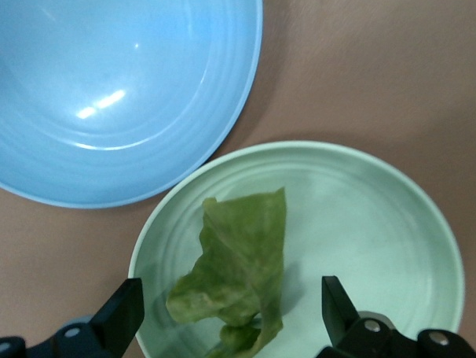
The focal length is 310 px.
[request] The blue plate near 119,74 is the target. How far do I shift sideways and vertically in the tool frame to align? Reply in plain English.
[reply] Go 7 centimeters to the left and 11 centimeters up.
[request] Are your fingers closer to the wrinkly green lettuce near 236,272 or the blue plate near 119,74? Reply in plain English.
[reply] The wrinkly green lettuce is nearest.
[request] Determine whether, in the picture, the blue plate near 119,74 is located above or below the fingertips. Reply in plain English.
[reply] The blue plate near 119,74 appears above the fingertips in the picture.
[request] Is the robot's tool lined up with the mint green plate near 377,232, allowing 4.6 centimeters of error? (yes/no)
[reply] No
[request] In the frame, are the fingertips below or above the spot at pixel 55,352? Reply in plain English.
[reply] In the frame, the fingertips are above the spot at pixel 55,352.
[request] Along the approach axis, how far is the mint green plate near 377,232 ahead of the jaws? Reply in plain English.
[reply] Close to 2 centimeters.
